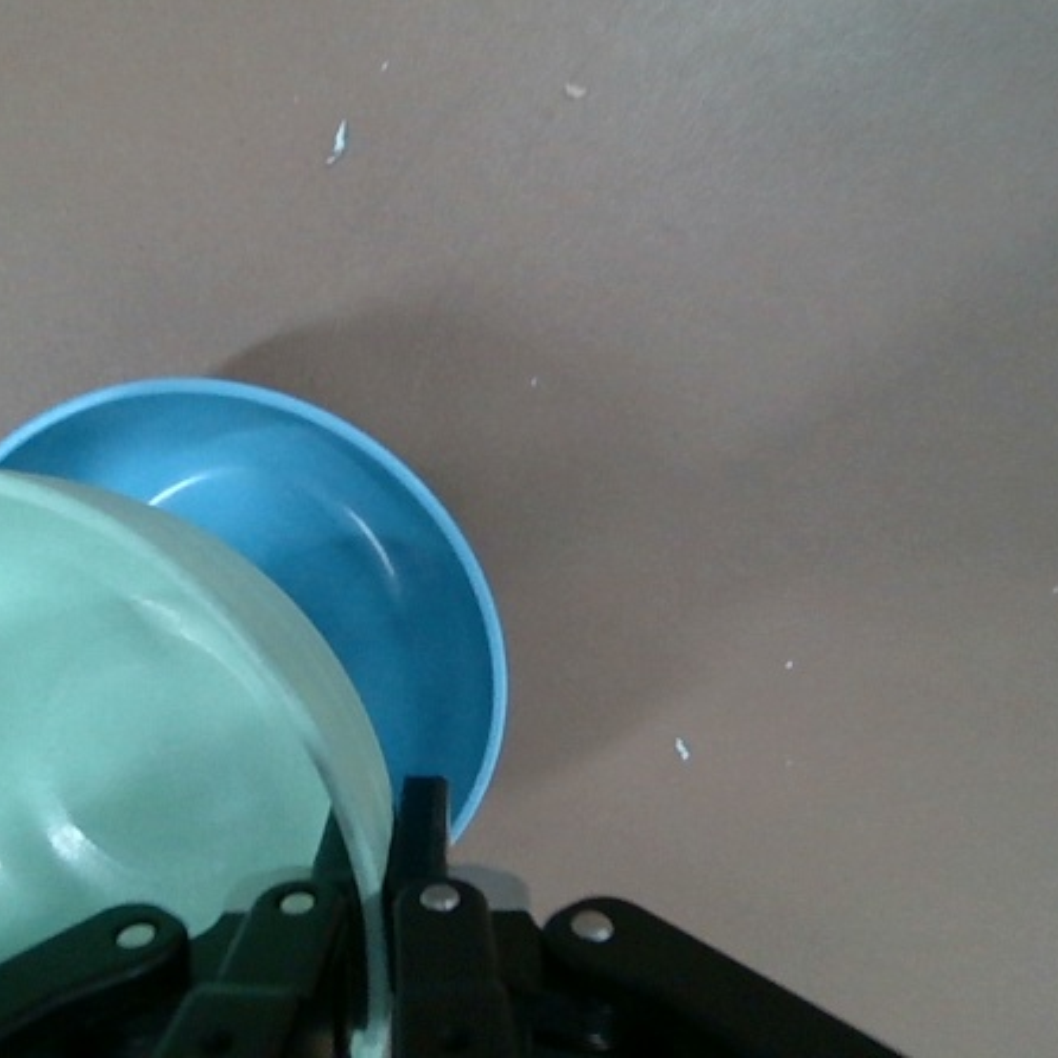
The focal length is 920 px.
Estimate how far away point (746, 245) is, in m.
0.223
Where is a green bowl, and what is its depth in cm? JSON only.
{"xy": [1, 708], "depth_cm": 18.5}
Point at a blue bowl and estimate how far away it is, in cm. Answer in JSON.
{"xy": [247, 463], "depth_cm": 23.0}
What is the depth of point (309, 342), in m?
0.235
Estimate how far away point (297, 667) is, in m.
0.138
